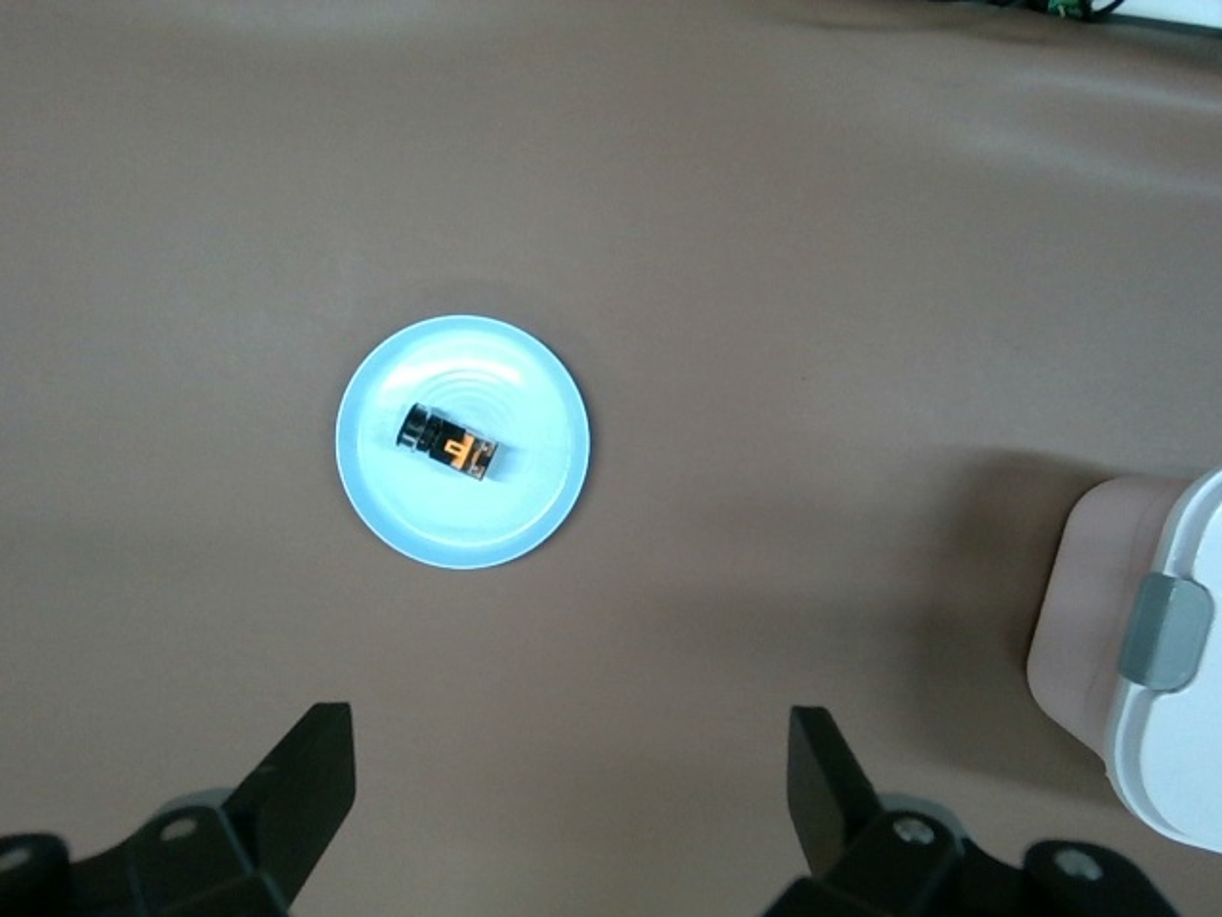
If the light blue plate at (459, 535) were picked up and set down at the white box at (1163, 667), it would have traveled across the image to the right.
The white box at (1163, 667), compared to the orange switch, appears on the right side in the image.
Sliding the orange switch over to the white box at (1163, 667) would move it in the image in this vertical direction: down.
